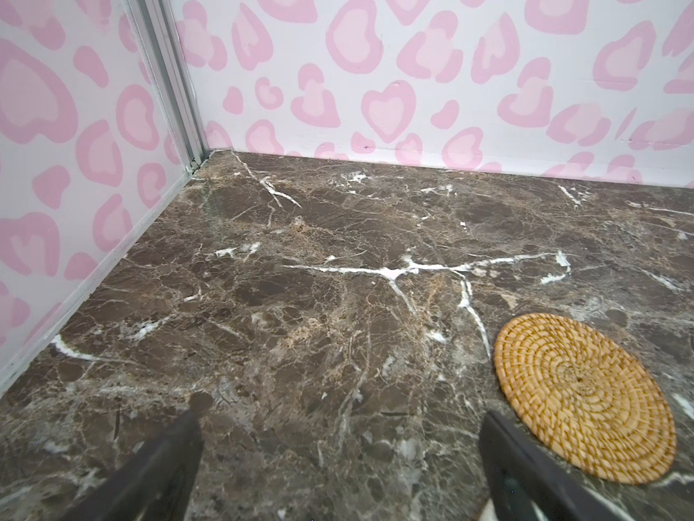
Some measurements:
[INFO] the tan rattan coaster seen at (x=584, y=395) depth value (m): 0.19
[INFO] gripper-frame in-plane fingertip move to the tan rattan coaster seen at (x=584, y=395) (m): right by 0.16, down by 0.07
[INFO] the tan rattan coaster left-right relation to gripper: right
